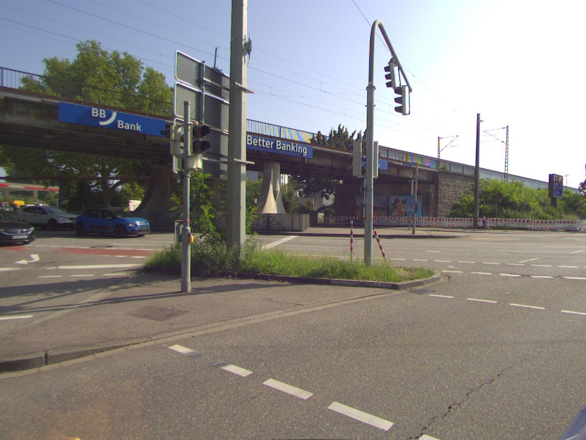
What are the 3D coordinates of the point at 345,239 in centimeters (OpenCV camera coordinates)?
(268, 94, 1821)

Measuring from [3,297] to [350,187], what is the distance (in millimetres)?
37775

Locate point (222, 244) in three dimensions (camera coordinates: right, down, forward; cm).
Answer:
(-178, 58, 929)

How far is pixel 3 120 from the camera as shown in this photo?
17568mm

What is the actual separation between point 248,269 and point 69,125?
52.7 ft

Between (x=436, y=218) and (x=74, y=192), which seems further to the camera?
(x=74, y=192)

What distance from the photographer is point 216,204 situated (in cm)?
915

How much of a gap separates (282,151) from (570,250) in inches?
707

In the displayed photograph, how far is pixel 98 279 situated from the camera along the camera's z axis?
833 cm

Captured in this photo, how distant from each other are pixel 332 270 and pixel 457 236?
1529cm

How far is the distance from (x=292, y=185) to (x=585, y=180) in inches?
1721

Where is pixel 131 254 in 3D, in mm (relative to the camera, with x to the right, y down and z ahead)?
(-5304, 1100, 12293)

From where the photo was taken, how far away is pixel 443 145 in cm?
5984

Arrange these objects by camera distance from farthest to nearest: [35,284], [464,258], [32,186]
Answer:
1. [32,186]
2. [464,258]
3. [35,284]

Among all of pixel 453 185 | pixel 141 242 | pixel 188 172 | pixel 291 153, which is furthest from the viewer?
pixel 453 185

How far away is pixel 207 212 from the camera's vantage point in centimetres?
804

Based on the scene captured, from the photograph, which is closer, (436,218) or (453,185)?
(436,218)

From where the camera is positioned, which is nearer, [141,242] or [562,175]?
[141,242]

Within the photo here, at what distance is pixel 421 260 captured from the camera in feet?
35.8

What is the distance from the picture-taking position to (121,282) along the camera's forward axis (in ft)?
26.6

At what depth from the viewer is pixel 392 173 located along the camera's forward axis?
36.3 m

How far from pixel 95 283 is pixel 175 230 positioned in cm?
245

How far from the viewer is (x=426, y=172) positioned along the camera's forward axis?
132 ft
